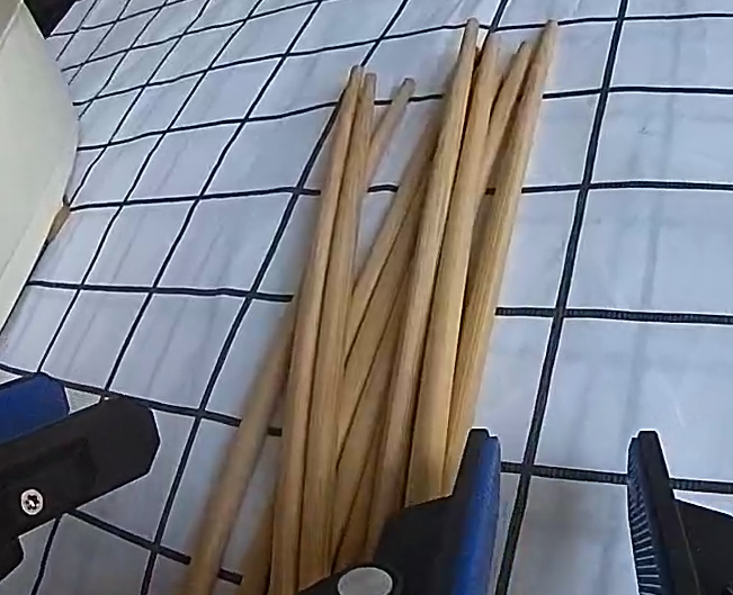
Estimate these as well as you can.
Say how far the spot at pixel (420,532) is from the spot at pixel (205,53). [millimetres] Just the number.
286

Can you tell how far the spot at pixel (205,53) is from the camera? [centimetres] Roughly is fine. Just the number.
32

